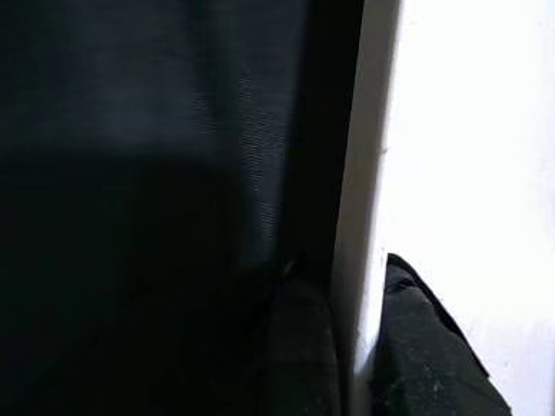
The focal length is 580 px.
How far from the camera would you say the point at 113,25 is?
10.7cm

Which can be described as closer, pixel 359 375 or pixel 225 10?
pixel 359 375

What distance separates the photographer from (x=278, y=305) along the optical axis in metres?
0.08

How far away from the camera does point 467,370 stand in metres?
0.07

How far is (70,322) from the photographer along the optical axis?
101 millimetres

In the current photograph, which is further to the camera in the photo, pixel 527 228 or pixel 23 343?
pixel 527 228

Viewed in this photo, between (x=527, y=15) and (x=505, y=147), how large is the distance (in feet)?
0.11

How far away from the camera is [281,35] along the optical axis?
4.31 inches

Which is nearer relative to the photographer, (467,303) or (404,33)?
(404,33)

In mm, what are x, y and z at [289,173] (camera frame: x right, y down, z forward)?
(2, -6, 107)

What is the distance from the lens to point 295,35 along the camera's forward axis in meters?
0.11

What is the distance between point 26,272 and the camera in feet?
0.33

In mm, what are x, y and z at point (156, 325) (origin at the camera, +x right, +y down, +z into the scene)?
(-21, 21, 102)

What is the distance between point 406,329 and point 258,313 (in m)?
0.03

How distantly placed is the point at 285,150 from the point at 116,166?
0.03m

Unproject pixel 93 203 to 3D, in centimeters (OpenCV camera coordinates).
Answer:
(-3.3, -0.1, 10.3)

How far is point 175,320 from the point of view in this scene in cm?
10.2

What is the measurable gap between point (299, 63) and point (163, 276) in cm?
4.7

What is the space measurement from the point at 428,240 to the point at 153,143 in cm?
6.3

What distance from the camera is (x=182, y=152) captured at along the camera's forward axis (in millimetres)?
106

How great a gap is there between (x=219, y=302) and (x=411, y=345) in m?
0.04
